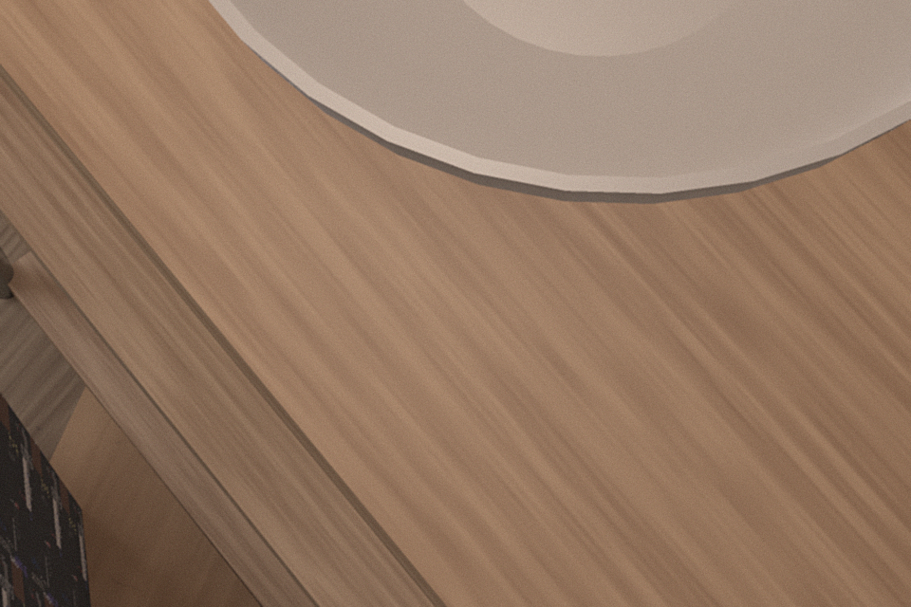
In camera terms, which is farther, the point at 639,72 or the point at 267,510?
the point at 267,510

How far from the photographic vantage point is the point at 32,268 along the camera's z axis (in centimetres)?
97.7

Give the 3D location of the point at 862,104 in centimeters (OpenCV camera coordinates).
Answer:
(7.8, -3.8, 40.9)

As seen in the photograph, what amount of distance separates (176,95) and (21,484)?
0.39m

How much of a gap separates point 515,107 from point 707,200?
0.04 meters

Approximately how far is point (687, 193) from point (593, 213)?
6.5 centimetres

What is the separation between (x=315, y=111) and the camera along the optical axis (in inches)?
17.59

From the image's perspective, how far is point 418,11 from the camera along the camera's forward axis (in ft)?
1.47

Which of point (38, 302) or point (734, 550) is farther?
point (38, 302)

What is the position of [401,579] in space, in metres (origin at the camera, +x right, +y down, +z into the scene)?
(-0.017, 0.087, 0.672)

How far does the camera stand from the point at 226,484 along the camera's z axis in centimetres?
68.2

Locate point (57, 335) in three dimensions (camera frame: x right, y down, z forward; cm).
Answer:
(-18.1, 1.4, 96.7)

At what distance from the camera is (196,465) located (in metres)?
0.95

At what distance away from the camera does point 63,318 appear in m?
0.97

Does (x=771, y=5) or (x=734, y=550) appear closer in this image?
(x=734, y=550)

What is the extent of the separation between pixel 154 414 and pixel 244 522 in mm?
65

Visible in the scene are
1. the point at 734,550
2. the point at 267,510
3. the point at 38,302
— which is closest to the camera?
the point at 734,550

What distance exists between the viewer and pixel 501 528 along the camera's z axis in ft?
1.37

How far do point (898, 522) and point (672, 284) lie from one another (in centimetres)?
6.6

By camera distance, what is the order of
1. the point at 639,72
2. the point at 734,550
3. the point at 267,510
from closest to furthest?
1. the point at 734,550
2. the point at 639,72
3. the point at 267,510

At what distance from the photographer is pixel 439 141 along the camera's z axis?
409mm

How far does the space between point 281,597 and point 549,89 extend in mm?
524

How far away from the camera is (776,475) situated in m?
0.42
